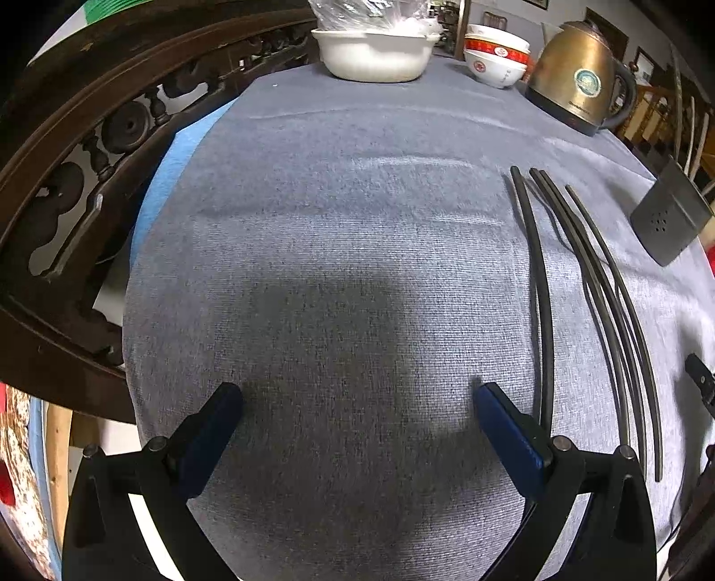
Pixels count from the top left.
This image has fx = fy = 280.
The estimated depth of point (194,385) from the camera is 11 centimeters.
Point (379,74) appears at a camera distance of 28 centimeters.
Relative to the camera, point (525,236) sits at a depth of 16 centimeters.
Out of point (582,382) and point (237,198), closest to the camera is point (582,382).
